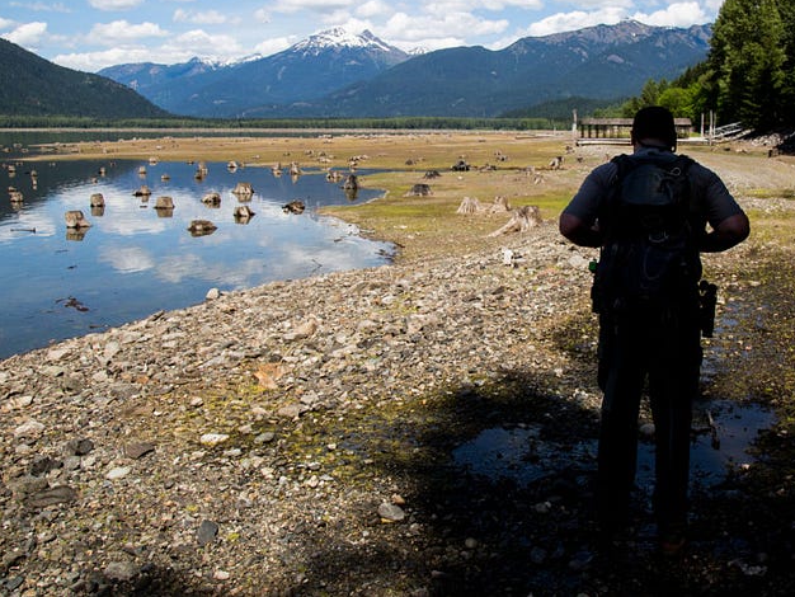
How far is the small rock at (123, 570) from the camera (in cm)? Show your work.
Endpoints: (103, 571), (139, 571)
True span ≈ 34.1 cm
Span in the image = 139 - 103 = 36 px
Focal length ≈ 710 px
Distance from the camera = focal length · true span / span in the image = 710 · 34.1 / 36 = 672.5 cm
